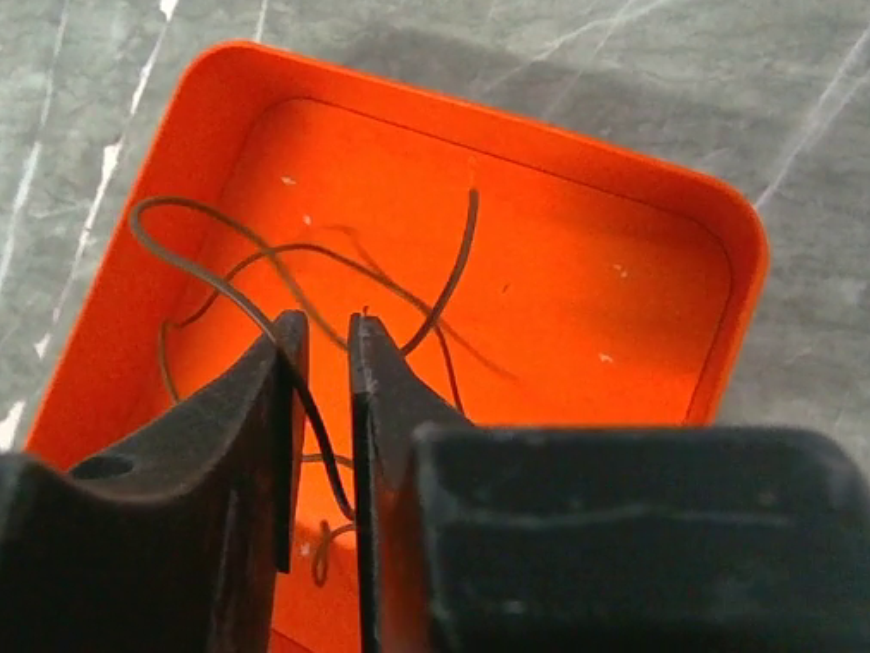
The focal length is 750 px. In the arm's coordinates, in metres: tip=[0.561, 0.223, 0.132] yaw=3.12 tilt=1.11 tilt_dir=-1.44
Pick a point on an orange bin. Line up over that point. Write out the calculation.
Orange bin: pixel (604, 299)
Spot straight below the gripper: (440, 362)
Offset right in the image ~ 0.057 m
Offset up in the image ~ 0.020 m
Image right, in the arm's axes = (cos(yaw), sin(yaw)) = (cos(3.12), sin(3.12)) = (-1.000, 0.022)
Image up, in the arm's axes = (-sin(yaw), cos(yaw)) = (-0.022, -1.000)
Move = offset right * image right + offset up * image up = 0.057 * (-1.000, 0.022) + 0.020 * (-0.022, -1.000) = (-0.057, -0.019) m
Goal = tip + move = (0.561, 0.223) + (-0.057, -0.019) = (0.504, 0.204) m
Length of the move = sqrt((-0.057)**2 + (-0.019)**2) = 0.060 m
Lined up to begin with (within 0.02 m)? 0.060 >= 0.02, so no
